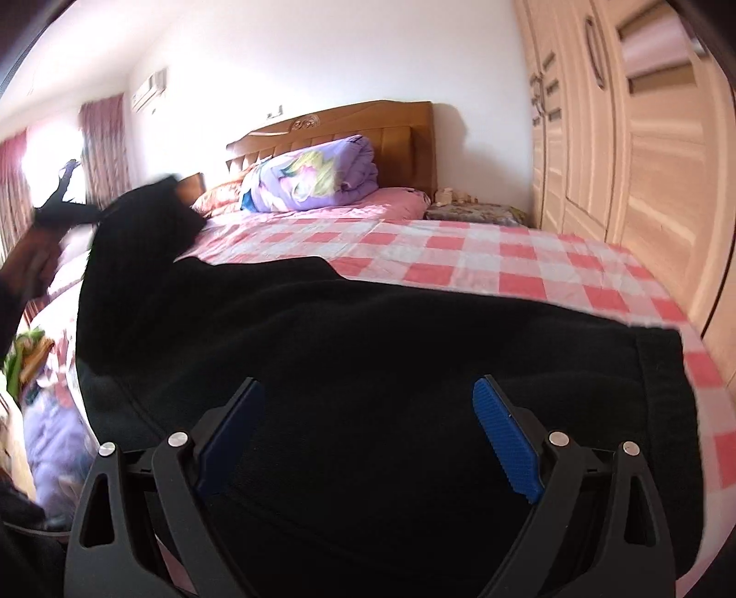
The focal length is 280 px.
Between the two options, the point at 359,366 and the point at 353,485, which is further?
the point at 359,366

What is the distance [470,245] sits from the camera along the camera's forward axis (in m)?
0.402

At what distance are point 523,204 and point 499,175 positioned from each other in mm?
232

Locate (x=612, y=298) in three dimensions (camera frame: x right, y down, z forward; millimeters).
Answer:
(289, -10, 248)

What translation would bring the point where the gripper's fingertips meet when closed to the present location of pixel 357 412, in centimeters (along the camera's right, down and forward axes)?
(-0.9, 2.2, 1.9)

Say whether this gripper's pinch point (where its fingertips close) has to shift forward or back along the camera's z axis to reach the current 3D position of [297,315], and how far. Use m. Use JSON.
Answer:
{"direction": "forward", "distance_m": 0.090}

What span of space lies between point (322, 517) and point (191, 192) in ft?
11.304

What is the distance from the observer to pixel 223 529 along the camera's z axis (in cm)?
9.1

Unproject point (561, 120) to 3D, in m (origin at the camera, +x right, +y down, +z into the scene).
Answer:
(0.677, -0.663, 0.669)

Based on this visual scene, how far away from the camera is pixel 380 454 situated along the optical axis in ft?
0.420

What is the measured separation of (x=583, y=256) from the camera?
0.347 m

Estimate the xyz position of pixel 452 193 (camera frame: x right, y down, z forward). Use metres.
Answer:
(0.503, -0.702, 1.613)

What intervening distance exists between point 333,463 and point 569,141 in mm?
1063

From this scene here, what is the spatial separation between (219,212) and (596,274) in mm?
1967

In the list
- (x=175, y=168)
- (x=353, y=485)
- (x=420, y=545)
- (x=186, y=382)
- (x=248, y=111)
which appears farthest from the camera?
(x=175, y=168)

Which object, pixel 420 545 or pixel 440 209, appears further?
pixel 440 209

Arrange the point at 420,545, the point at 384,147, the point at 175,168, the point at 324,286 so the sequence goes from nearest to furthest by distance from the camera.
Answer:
1. the point at 420,545
2. the point at 324,286
3. the point at 384,147
4. the point at 175,168

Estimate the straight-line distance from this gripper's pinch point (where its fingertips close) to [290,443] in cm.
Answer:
5.7

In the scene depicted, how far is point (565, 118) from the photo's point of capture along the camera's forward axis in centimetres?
62.6

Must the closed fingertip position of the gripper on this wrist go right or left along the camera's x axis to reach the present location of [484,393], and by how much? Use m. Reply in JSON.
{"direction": "right", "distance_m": 0.045}

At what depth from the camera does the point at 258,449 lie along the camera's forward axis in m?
0.130

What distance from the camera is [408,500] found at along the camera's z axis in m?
0.106

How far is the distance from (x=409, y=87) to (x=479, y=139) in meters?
0.548

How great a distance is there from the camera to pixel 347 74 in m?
1.434

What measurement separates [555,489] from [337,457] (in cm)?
10.6

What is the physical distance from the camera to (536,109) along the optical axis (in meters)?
0.992

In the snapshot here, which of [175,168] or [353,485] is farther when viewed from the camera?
[175,168]
